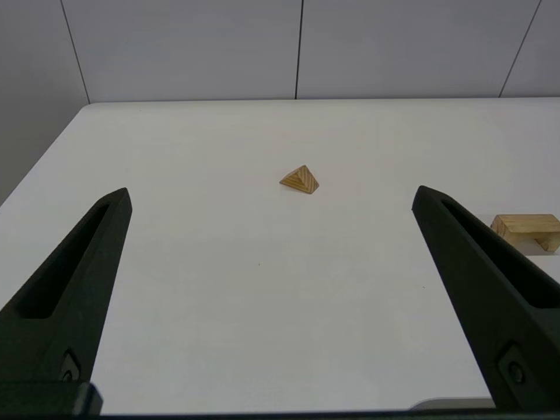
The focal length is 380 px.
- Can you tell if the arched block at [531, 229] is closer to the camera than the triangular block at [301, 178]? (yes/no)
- yes
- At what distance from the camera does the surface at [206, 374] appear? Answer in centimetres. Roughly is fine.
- Somewhere near 29 centimetres.
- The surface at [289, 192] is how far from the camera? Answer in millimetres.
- The depth is 487 millimetres.
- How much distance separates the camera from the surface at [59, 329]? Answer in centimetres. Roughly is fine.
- That's 6 centimetres.
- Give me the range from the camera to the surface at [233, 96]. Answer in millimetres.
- Looks like 713 millimetres.
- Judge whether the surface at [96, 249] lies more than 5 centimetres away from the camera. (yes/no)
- yes
